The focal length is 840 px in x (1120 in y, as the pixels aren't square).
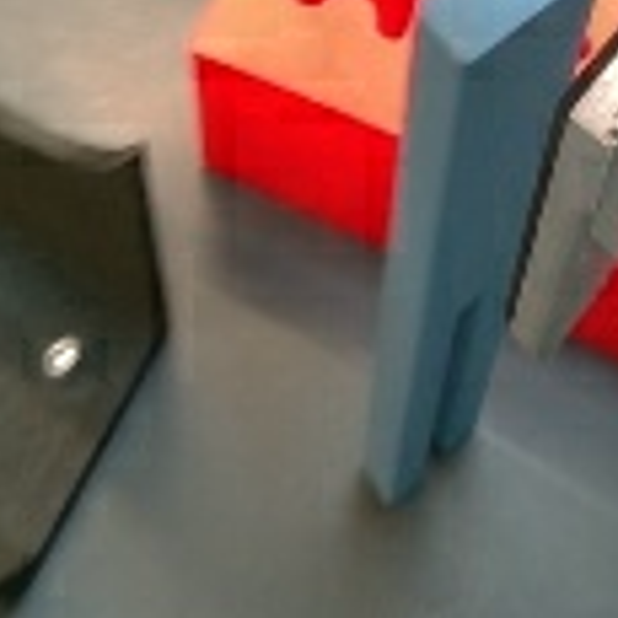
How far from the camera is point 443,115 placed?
0.16 m

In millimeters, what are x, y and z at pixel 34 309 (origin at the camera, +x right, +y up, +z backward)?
(-96, 0, -295)

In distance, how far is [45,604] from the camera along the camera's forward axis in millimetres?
261

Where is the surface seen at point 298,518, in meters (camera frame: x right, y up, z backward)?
(-0.003, -0.051, -0.274)

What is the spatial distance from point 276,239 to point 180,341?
4.8cm

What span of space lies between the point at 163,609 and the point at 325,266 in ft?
0.36

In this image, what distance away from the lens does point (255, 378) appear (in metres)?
0.29

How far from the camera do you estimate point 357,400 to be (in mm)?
292

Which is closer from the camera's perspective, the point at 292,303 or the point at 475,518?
the point at 475,518

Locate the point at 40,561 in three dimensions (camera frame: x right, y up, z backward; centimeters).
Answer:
(-8.4, -5.9, -26.5)

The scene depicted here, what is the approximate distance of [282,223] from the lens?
320 mm

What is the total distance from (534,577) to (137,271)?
148 millimetres

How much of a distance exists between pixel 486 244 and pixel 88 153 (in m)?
0.12

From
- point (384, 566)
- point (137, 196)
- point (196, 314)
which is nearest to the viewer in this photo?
point (137, 196)

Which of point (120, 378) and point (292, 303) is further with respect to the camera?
point (292, 303)

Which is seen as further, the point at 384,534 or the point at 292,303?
the point at 292,303

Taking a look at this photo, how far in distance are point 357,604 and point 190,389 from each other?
0.08 m

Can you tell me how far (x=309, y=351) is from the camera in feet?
0.98

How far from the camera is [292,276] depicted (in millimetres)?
311

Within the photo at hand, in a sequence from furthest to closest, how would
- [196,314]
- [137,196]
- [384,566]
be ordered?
[196,314]
[384,566]
[137,196]

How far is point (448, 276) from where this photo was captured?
0.670ft

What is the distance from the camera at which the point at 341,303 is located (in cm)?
30.7

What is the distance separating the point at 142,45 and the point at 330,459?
6.41 inches
